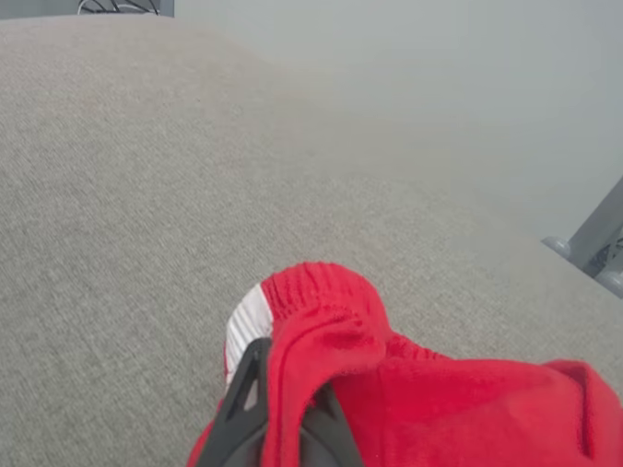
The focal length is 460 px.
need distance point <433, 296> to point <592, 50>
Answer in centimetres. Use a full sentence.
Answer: The real-world distance between point <433, 296> and point <592, 50> is approximately 41.9 centimetres.
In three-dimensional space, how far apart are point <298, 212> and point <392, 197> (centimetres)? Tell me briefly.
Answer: From point <298, 212> to point <392, 197> it is 8.1 centimetres.
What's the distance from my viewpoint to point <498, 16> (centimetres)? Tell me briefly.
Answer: The range from the camera to point <498, 16> is 58.4 centimetres.
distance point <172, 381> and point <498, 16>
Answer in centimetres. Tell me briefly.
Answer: Between point <172, 381> and point <498, 16>, the distance is 57.9 centimetres.
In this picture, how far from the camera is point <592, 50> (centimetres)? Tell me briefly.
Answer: The camera sees point <592, 50> at a depth of 52.6 centimetres.
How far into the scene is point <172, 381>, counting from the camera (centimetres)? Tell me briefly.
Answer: By my estimate, point <172, 381> is 17.2 centimetres from the camera.
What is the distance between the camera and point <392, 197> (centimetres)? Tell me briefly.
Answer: The picture puts point <392, 197> at a depth of 32.7 centimetres.
